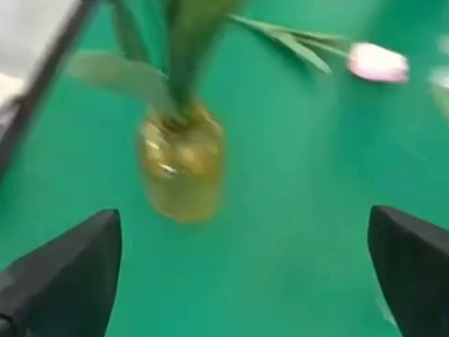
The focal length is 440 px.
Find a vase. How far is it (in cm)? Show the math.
Location: (180, 143)
Edges: (139, 163), (224, 163)
Size in the image = 224 - 139 = 85 px
Physical size ≈ 6.1 cm
Distance from the camera = focal length · physical size / size in the image = 440 · 6.1 / 85 = 31.6 cm
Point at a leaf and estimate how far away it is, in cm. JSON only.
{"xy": [123, 75], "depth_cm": 19.0}
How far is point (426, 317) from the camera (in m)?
0.083
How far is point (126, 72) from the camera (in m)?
0.190
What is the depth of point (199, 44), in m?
0.211
